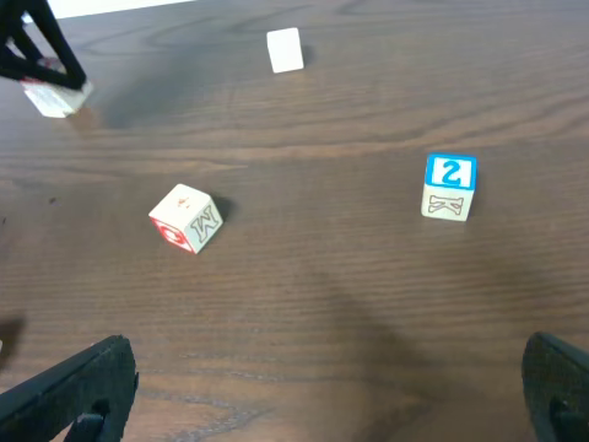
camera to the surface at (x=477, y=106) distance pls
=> about 32.0 cm
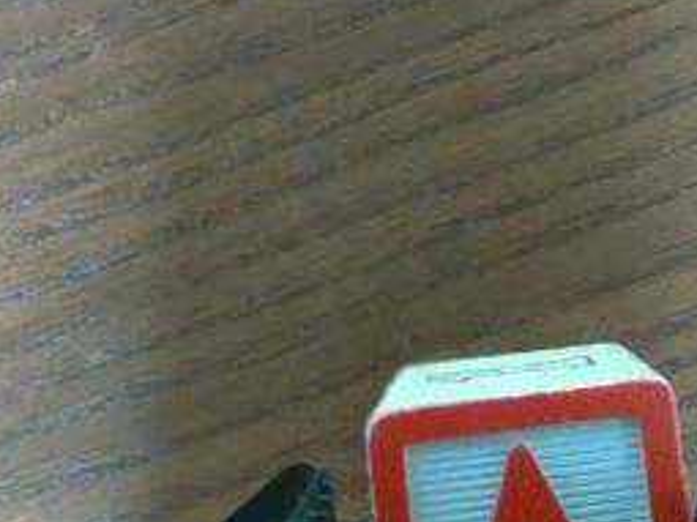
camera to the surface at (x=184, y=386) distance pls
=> about 12.1 cm
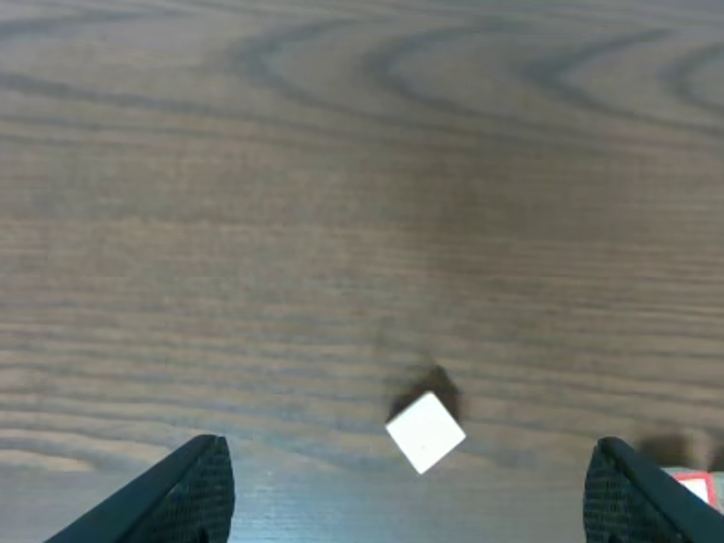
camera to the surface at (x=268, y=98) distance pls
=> about 38.6 cm
